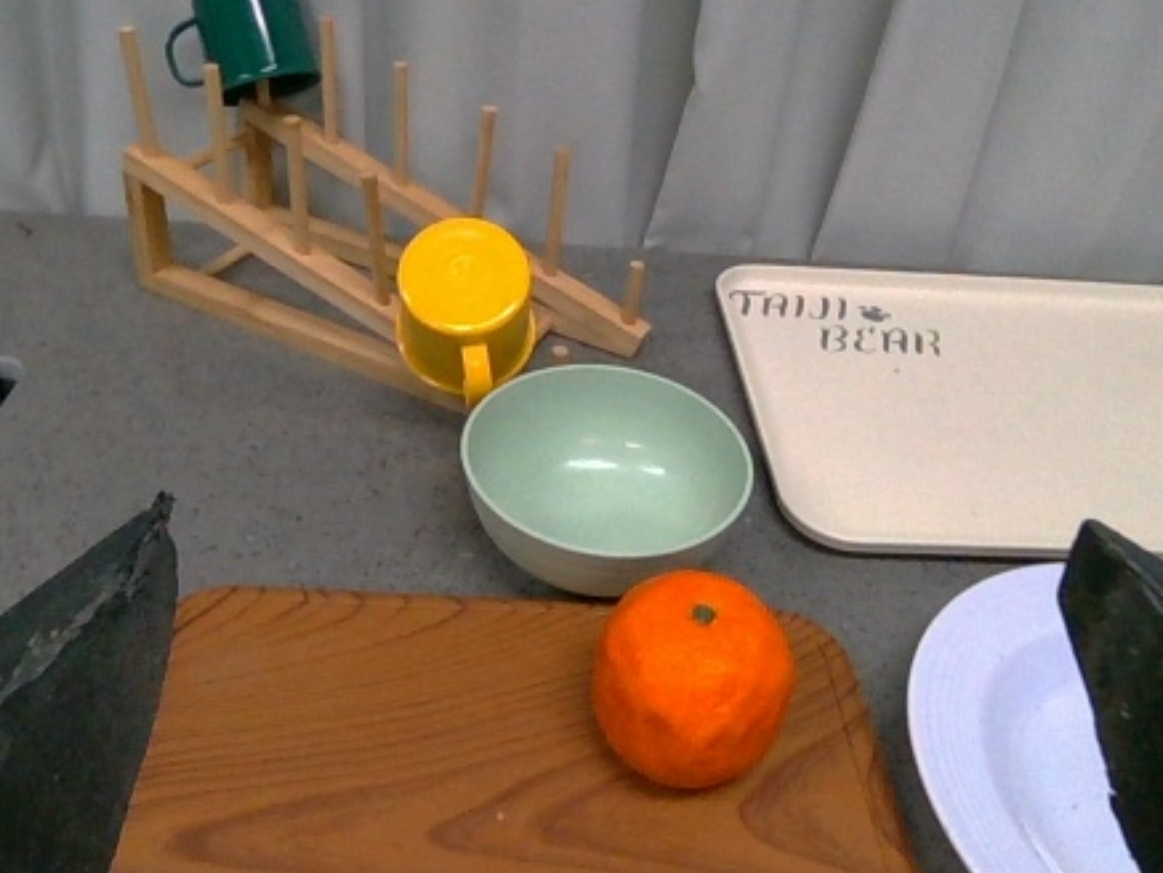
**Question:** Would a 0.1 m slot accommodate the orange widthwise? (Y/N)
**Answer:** Y.

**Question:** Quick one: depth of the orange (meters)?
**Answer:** Roughly 0.370 m.

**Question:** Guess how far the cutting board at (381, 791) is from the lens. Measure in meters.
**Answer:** Roughly 0.398 m.

